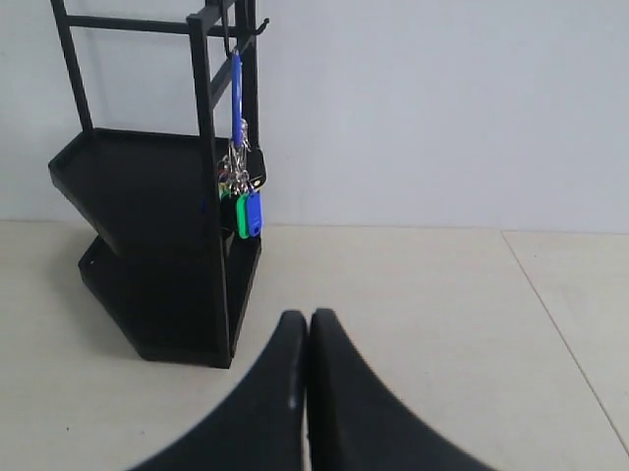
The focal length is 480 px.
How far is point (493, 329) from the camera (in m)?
0.631
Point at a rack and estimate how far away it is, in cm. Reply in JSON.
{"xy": [171, 274], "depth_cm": 67.3}
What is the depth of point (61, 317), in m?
0.620
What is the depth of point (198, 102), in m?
0.381
